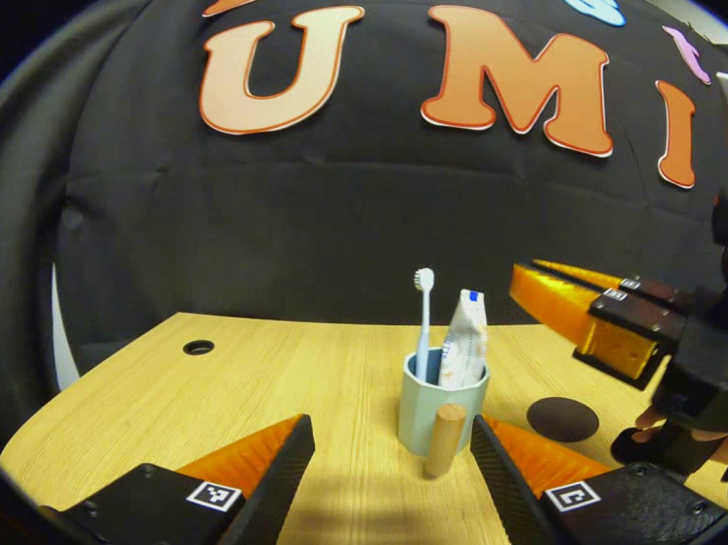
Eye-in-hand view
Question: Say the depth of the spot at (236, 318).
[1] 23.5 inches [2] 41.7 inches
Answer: 1

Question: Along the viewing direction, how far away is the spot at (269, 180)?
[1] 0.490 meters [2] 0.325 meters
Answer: 1

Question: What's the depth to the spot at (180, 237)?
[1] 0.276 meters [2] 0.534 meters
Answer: 2

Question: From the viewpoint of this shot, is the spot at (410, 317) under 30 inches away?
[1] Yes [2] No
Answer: 1

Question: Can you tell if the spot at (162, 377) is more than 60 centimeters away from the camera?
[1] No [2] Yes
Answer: 1

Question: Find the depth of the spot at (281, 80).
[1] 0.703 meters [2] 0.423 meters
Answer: 2

